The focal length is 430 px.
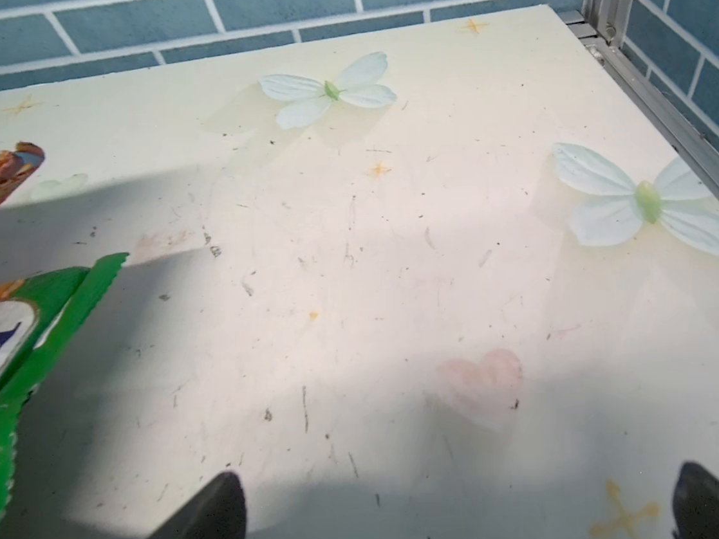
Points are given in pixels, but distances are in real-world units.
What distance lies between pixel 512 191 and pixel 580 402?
11.9 cm

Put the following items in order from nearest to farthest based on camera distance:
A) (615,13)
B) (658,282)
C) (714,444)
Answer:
(714,444), (658,282), (615,13)

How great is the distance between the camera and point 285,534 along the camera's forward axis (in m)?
0.164

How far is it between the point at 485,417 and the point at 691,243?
140 millimetres

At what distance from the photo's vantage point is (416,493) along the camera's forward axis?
0.161 meters

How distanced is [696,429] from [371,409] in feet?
0.416

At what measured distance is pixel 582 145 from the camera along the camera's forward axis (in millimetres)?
252

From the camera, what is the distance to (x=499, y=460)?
0.524 feet

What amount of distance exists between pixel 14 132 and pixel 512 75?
15.15 inches

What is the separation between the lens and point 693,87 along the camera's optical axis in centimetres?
29.5

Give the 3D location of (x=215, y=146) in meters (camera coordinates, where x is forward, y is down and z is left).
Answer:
(0.321, -0.080, 0.095)

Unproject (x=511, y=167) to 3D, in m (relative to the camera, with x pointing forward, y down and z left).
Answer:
(0.252, -0.059, -0.095)

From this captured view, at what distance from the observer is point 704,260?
0.616 ft

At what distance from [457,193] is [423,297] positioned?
71 mm

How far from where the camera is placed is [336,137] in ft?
0.994

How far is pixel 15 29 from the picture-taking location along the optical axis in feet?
1.371

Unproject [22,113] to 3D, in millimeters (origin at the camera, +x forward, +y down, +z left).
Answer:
(402, -119, 261)

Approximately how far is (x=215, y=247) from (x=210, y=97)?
0.163m

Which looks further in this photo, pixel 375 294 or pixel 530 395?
pixel 375 294

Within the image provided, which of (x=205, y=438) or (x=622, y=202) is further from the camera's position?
(x=622, y=202)

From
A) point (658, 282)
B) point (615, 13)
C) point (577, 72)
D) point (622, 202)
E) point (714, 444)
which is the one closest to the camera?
point (714, 444)

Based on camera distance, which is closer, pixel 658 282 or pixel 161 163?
pixel 658 282

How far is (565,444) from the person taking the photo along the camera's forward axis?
15.7cm
